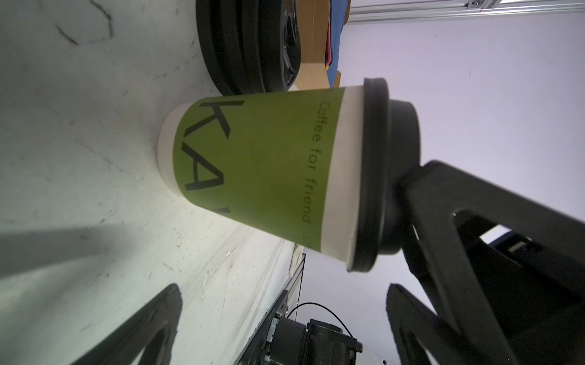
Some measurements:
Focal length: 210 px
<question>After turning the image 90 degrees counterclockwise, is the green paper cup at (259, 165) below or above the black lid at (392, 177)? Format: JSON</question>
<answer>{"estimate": "below"}</answer>
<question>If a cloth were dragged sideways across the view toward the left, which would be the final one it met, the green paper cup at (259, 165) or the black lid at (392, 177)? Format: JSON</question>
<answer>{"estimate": "the green paper cup"}</answer>
